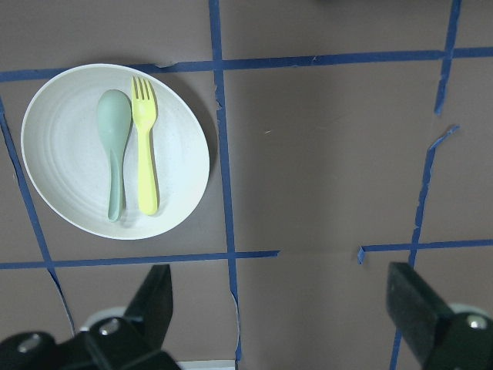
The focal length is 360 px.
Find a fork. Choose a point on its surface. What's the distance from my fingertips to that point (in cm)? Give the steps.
Where the fingertips would meet: at (278, 271), depth ≈ 15.9 cm
Fork: at (144, 113), depth ≈ 37.7 cm
Ahead = object depth - fingertip depth = 37.7 - 15.9 = 21.8 cm
Right of the fingertips ≈ -12.5 cm
Down from the fingertips ≈ -11.2 cm
Distance = sqrt(ahead^2 + right^2 + down^2) = sqrt(21.8^2 + (-12.5)^2 + (-11.2)^2) = 27.5 cm
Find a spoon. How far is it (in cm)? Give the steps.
Location: (113, 105)
Opposite edges: (114, 89), (114, 221)
Span in pixels = 221 - 89 = 132 px
Real span ≈ 15.1 cm
Depth = focal length * real span / span in pixels = 360 * 15.1 / 132 = 41.2 cm
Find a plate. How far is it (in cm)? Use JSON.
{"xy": [64, 157], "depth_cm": 40.9}
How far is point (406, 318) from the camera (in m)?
0.126
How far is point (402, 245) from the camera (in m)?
0.467
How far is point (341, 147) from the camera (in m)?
0.411
